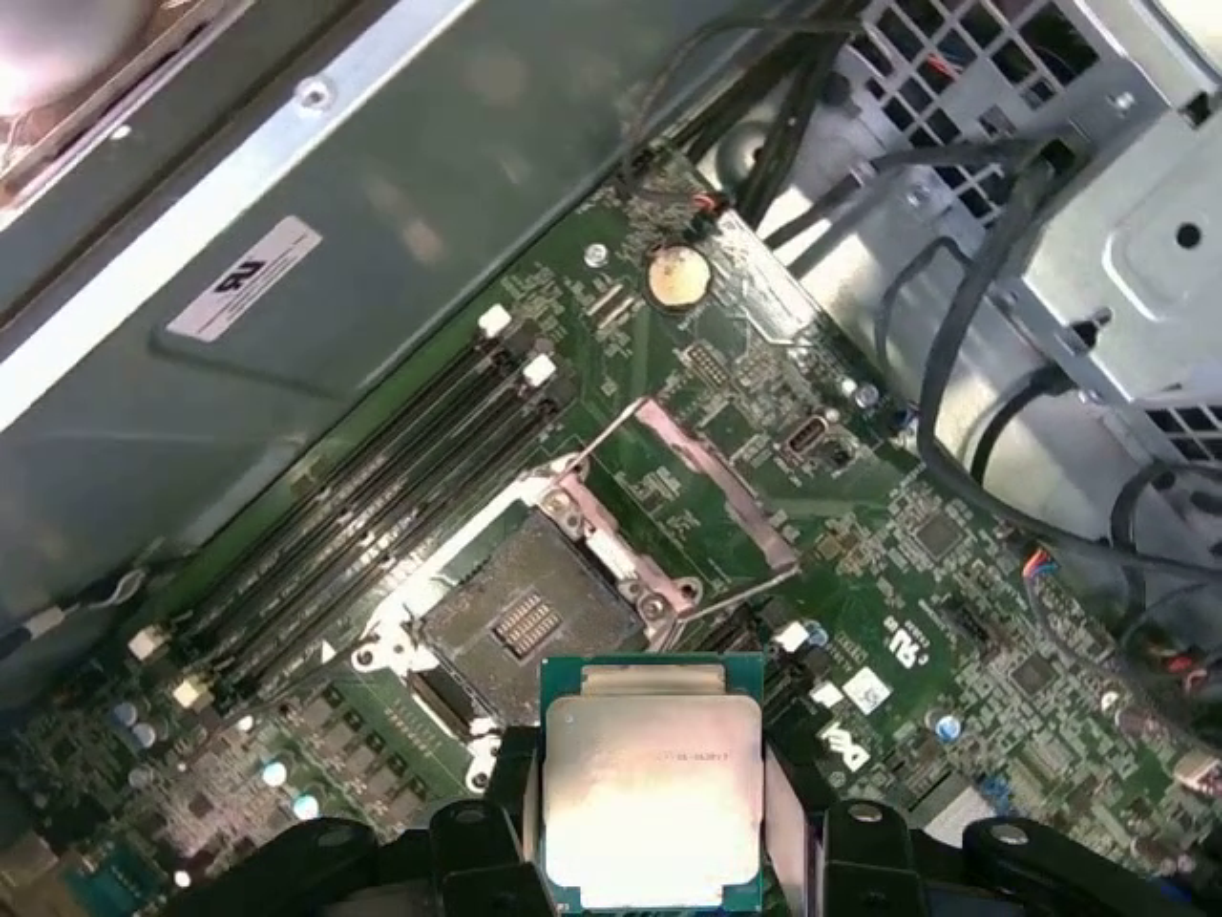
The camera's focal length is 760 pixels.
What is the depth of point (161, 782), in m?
0.25
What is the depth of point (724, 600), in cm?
25.4
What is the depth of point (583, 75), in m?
0.17
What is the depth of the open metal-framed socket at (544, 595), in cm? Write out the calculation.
True size ≈ 12.0 cm
Edge pixels: (430, 669), (734, 475)
Size in the image = sqrt((734 - 430)^2 + (669 - 475)^2) = 361 px
Depth = focal length * true size / size in the image = 760 * 12.0 / 361 = 25.3 cm
